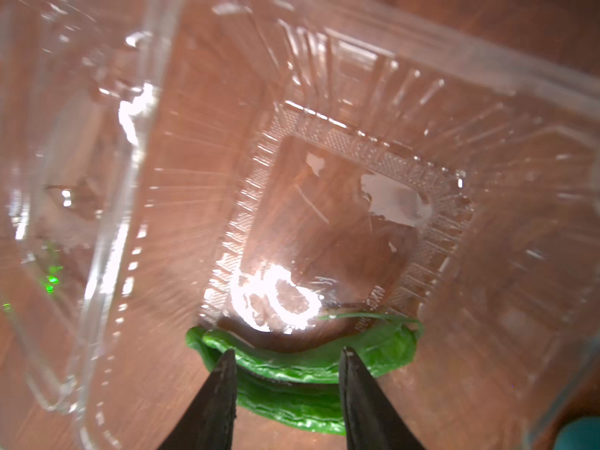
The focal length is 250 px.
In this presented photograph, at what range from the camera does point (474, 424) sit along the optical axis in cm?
12.5

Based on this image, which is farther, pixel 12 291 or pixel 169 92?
pixel 12 291

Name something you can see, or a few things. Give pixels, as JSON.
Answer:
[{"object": "open clear container", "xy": [372, 163]}]

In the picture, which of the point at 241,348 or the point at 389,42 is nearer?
the point at 389,42

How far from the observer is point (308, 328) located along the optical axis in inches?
5.15

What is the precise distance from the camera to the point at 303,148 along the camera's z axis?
0.11 metres

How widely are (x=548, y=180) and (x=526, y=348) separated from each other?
2.71 inches

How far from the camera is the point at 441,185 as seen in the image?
0.11m

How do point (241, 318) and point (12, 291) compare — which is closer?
point (241, 318)

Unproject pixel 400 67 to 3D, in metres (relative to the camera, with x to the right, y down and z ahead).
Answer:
(0.040, -0.059, 0.102)

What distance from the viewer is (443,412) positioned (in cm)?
12.6

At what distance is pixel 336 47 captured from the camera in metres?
0.10

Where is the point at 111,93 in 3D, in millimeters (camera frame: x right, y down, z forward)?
(-96, -62, 126)

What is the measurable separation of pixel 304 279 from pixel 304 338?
31 mm

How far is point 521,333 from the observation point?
0.371ft

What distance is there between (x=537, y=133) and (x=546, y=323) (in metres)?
0.07

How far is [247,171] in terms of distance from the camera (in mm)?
121

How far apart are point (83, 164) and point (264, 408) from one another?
6.04 inches
